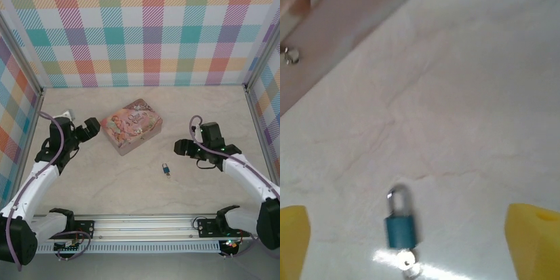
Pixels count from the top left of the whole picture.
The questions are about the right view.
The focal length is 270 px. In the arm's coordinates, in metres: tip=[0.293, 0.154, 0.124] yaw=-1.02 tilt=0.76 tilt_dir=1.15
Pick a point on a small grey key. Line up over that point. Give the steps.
Small grey key: pixel (407, 261)
Spot straight below the gripper: (482, 186)
Error right in the image ≈ -0.062 m
Error up in the image ≈ -0.061 m
Image right, in the arm's axes = (cos(yaw), sin(yaw)) = (cos(-1.02), sin(-1.02)) = (0.523, -0.852)
Image up, in the arm's axes = (-sin(yaw), cos(yaw)) = (0.852, 0.523)
Move = error right * image right + error up * image up = -0.062 * (0.523, -0.852) + (-0.061) * (0.852, 0.523) = (-0.084, 0.021) m
Target = tip + move = (0.293, 0.154) + (-0.084, 0.021) = (0.209, 0.175) m
Length of the move = sqrt((-0.084)^2 + 0.021^2) = 0.087 m
Lined up before moving (within 0.02 m)? 0.087 >= 0.02, so no
